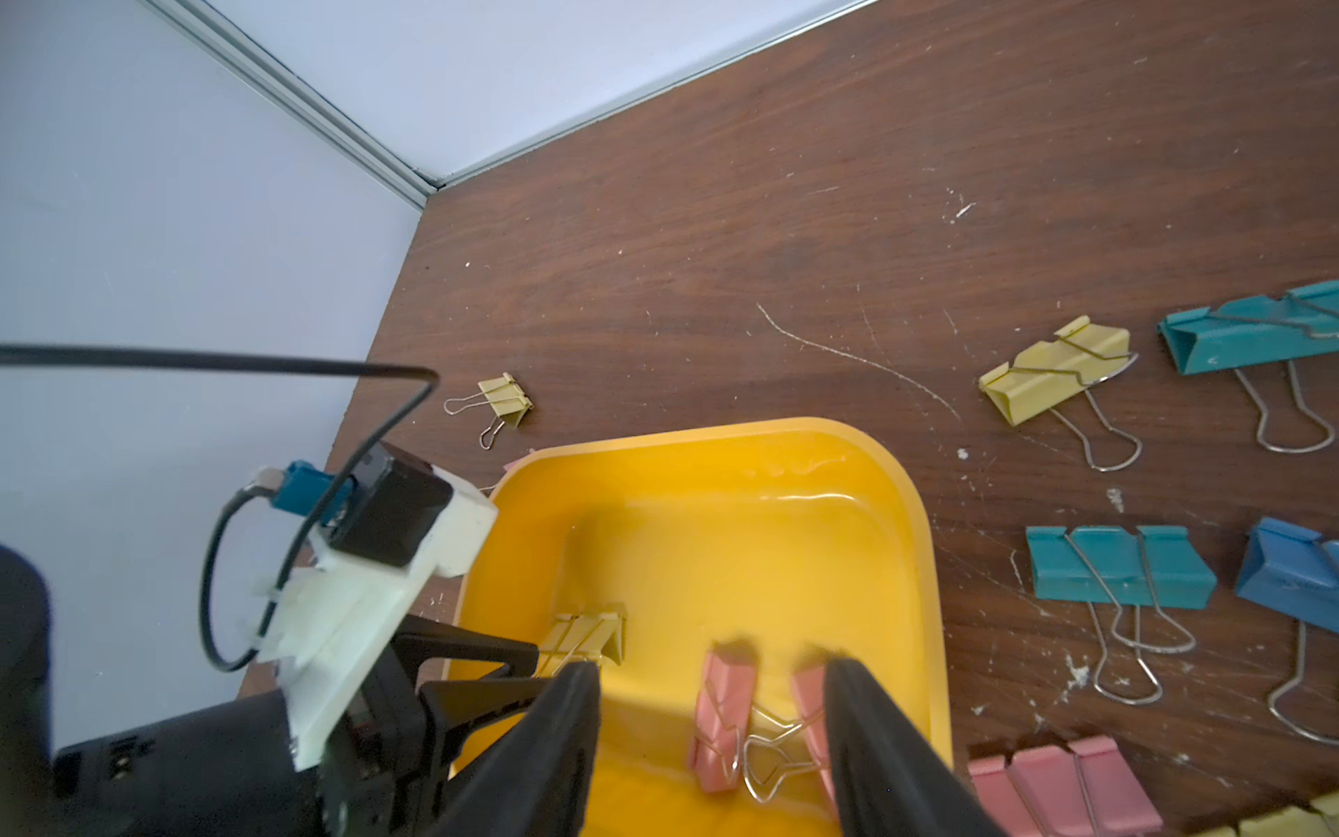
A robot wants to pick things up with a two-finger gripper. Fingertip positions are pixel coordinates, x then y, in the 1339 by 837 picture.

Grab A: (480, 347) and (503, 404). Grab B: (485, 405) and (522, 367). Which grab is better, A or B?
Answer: B

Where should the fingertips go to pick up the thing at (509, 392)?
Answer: [[506, 365], [513, 435]]

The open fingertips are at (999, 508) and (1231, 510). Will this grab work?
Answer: No

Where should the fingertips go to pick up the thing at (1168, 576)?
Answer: [[999, 553], [1243, 585]]

